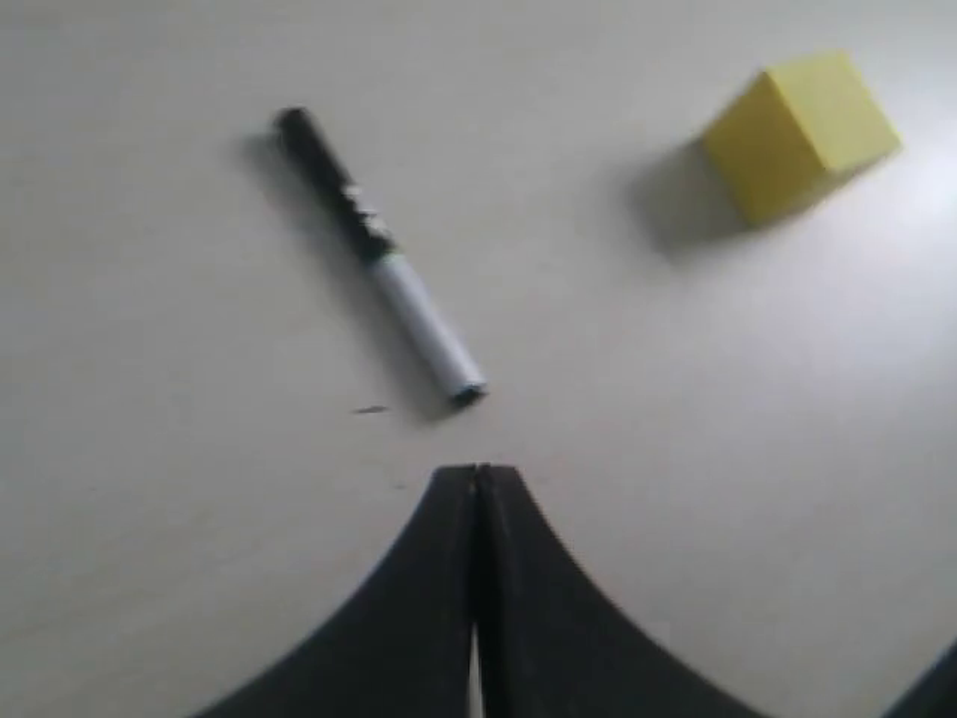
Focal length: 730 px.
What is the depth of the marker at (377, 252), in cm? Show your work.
True size ≈ 15.2 cm
Opposite edges: (284, 110), (475, 400)
Apparent size = sqrt((475 - 284)^2 + (400 - 110)^2) = 347 px
Distance = focal length * true size / apparent size = 730 * 15.2 / 347 = 32.0 cm
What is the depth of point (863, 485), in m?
0.365
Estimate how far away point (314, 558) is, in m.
0.275
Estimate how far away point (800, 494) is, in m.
0.352
